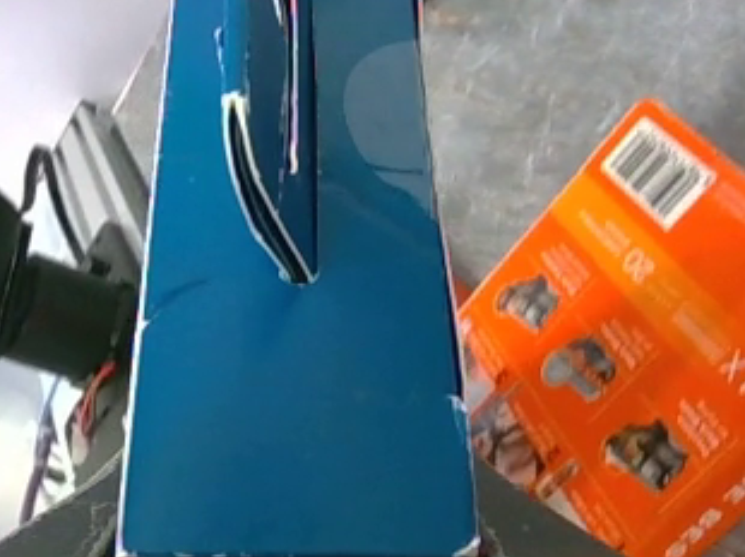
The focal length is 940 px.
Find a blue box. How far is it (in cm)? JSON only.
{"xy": [299, 512], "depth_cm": 8.6}
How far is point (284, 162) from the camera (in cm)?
9.9
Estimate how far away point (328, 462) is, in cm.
8.9
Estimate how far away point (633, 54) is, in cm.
31.0
